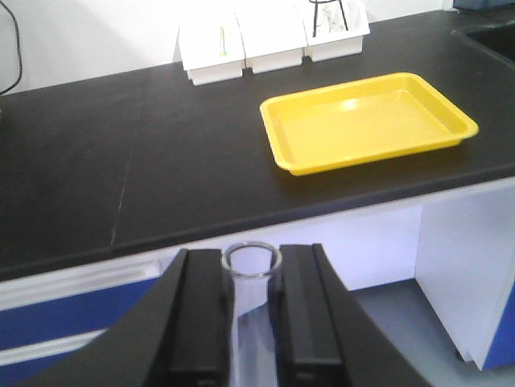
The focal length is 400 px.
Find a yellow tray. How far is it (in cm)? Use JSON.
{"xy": [389, 116], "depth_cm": 75.8}
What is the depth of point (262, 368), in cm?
10.2
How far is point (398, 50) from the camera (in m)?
0.99
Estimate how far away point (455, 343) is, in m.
1.10
